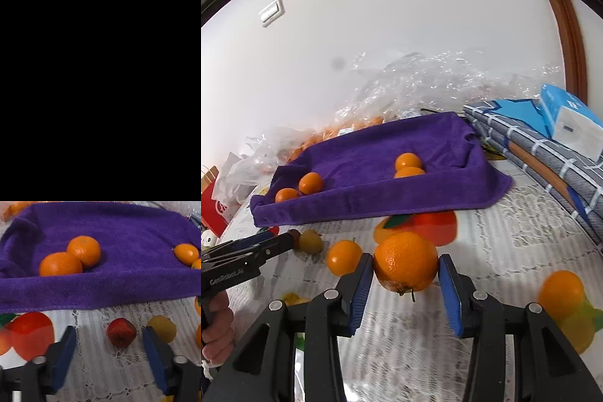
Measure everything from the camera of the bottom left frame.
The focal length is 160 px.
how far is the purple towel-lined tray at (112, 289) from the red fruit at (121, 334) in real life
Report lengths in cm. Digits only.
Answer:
4.2
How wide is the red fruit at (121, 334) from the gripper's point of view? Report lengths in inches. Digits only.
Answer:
1.0
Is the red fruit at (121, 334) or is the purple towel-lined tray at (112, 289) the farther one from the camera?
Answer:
purple towel-lined tray
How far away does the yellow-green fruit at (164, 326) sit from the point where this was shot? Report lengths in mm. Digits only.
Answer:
126
